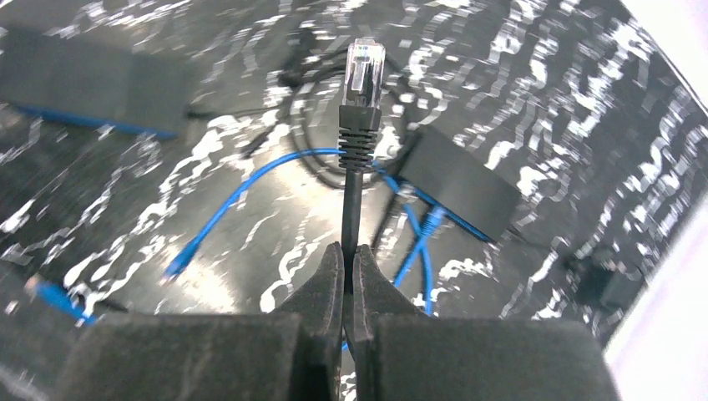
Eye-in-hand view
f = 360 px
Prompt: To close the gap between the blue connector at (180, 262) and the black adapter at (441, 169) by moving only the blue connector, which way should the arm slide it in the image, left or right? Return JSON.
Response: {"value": "right"}

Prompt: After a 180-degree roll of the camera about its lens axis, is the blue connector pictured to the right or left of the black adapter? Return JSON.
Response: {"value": "right"}

